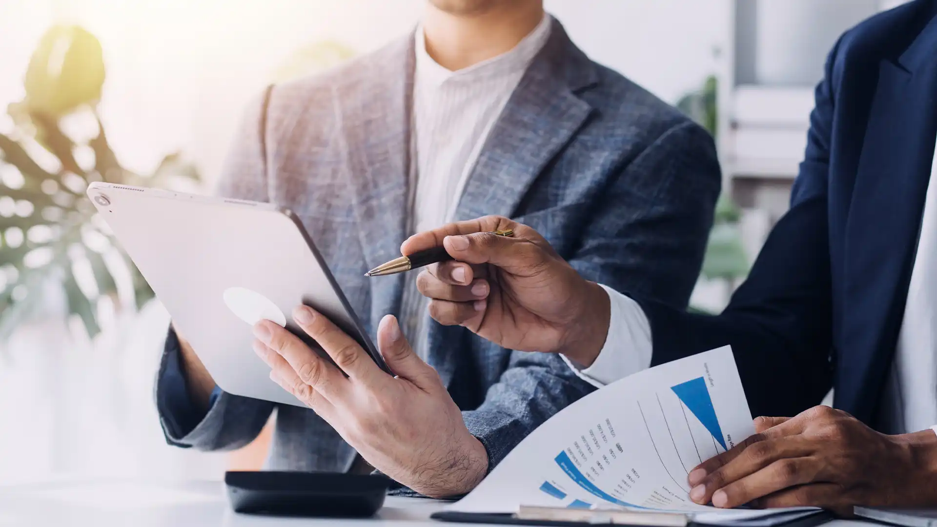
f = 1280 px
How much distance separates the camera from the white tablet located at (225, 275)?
About 109.9 centimetres.
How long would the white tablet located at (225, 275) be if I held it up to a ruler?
About 29.3 centimetres.
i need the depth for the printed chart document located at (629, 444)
About 107.8 centimetres.
